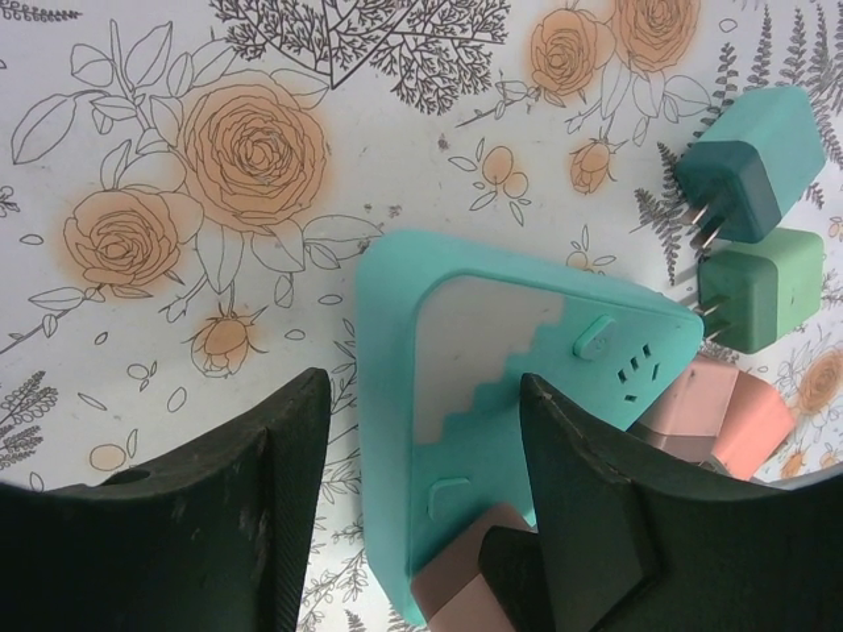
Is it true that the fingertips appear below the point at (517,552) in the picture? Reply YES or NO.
NO.
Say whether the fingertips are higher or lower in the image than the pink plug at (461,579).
Higher.
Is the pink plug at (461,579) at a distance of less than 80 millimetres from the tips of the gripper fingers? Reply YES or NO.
YES.
